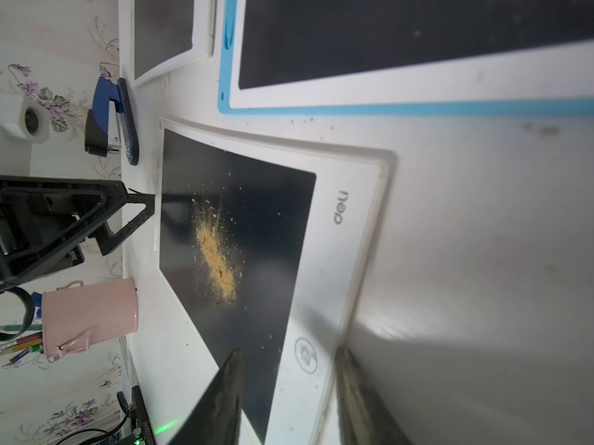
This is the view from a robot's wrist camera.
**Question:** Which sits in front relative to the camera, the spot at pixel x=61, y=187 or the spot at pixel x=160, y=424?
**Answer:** the spot at pixel x=61, y=187

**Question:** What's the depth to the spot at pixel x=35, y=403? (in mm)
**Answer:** 510mm

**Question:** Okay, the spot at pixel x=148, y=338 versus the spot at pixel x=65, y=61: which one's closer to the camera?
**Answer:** the spot at pixel x=148, y=338

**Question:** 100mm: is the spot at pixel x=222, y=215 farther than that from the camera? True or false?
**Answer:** true

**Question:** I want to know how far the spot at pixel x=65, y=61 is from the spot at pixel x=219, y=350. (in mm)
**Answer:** 547mm

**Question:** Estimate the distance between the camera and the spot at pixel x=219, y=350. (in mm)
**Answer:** 176mm

